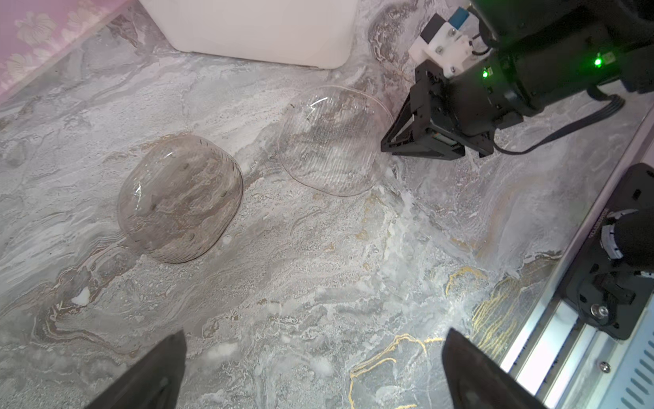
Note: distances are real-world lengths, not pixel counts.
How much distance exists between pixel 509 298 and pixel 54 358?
1.674ft

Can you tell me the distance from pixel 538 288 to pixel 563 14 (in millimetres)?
266

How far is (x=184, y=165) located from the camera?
34.6 centimetres

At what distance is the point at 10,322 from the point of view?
0.291m

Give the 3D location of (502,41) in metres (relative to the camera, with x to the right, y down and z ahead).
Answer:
(0.123, -0.108, 0.191)

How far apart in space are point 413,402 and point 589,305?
213mm

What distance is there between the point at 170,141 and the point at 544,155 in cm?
50.0

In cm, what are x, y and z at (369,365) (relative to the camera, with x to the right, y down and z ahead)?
(4.4, 16.0, 29.4)

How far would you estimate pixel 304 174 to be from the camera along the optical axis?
34.6 centimetres

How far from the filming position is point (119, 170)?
1.124 ft

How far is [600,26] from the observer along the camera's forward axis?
0.543 ft

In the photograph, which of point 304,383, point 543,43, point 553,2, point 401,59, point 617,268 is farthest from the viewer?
point 401,59

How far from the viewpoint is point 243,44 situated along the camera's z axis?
355 millimetres

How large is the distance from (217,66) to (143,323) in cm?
33.6

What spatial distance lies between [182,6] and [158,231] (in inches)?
10.26

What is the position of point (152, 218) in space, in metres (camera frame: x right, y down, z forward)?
(-0.222, 0.016, 0.327)

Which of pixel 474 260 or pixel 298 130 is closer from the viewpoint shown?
pixel 474 260

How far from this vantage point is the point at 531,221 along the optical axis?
0.338m

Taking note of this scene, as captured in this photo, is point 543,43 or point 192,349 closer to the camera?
point 543,43

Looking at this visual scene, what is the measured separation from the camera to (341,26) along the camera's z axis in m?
0.314

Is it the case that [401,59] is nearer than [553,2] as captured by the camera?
No

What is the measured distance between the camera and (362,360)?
0.295m

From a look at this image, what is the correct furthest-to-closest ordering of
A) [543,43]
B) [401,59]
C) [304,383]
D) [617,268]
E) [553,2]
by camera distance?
[401,59] > [617,268] > [304,383] > [543,43] > [553,2]
